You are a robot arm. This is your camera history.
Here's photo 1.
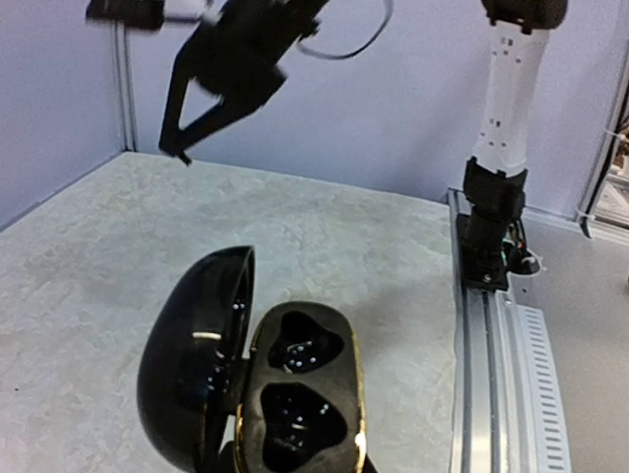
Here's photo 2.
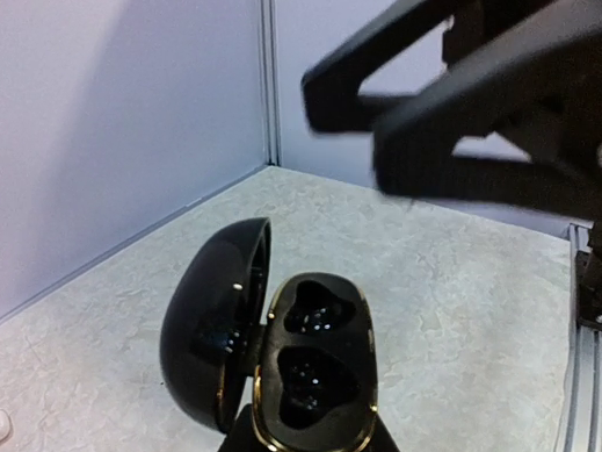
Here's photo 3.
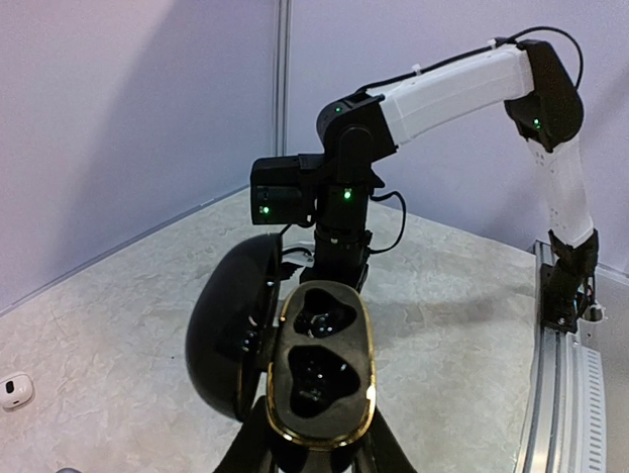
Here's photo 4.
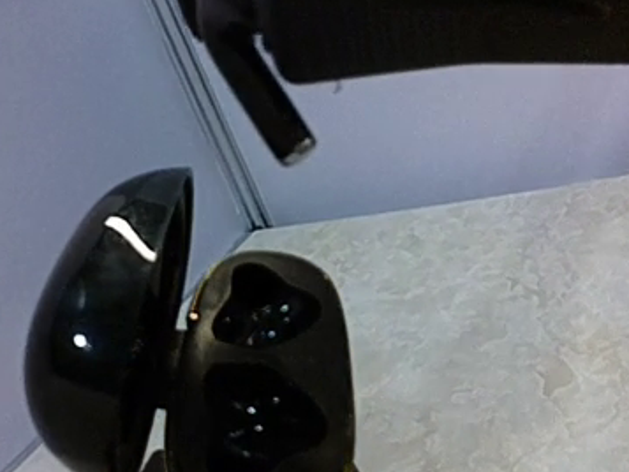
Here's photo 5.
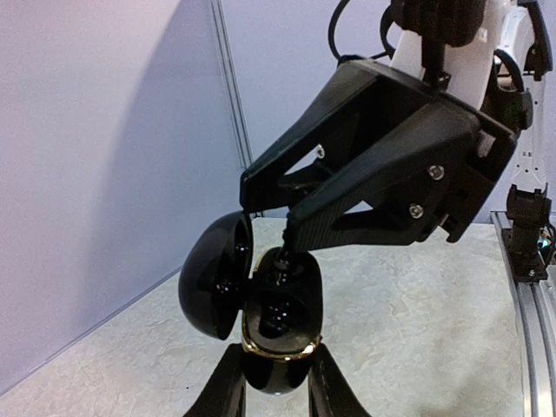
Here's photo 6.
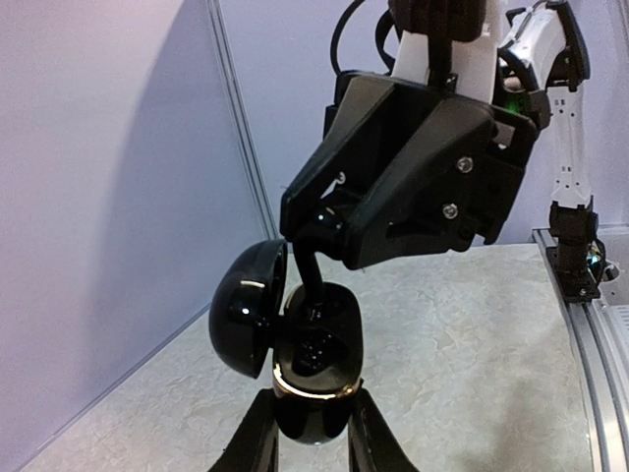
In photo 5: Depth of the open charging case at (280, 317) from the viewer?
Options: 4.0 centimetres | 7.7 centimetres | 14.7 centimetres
7.7 centimetres
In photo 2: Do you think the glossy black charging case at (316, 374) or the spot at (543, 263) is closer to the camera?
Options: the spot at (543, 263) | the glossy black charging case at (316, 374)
the glossy black charging case at (316, 374)
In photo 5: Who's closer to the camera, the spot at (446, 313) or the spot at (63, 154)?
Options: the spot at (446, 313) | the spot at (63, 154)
the spot at (446, 313)
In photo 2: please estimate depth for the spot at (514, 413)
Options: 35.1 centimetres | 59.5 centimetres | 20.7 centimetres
35.1 centimetres
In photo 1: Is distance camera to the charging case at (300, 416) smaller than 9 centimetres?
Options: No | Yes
Yes
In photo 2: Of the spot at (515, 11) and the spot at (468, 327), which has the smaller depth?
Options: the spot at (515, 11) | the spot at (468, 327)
the spot at (515, 11)
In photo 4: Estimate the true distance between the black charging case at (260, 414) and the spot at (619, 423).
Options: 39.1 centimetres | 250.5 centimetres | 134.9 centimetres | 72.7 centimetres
39.1 centimetres
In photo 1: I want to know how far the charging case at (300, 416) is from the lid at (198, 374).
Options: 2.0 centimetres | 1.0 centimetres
2.0 centimetres
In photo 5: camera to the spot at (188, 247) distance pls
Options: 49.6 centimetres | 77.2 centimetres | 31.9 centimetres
77.2 centimetres
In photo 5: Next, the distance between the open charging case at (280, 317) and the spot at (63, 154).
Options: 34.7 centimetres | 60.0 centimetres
60.0 centimetres
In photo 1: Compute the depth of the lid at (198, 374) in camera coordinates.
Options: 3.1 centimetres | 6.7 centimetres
6.7 centimetres
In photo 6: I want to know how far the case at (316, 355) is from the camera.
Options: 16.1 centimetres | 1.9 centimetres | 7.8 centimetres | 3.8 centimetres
7.8 centimetres
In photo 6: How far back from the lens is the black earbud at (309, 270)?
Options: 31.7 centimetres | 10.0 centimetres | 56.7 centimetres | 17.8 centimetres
10.0 centimetres
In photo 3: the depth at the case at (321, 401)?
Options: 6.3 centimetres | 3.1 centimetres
6.3 centimetres
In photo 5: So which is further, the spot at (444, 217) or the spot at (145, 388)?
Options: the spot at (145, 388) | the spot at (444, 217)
the spot at (145, 388)
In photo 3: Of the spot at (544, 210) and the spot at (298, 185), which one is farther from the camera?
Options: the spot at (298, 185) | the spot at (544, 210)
the spot at (544, 210)
